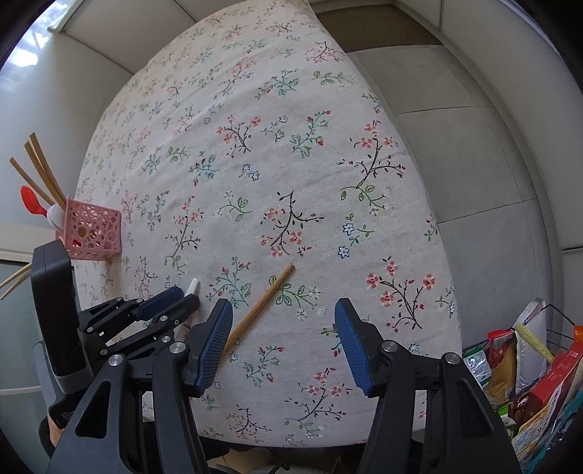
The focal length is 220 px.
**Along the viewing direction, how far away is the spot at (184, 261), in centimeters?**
22.3cm

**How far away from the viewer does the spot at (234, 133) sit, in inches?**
8.4in

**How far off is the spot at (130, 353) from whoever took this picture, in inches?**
4.7in

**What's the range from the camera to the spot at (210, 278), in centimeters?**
21.0cm

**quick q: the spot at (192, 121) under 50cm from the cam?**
Yes

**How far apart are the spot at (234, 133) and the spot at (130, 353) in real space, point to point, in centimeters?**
22.7cm

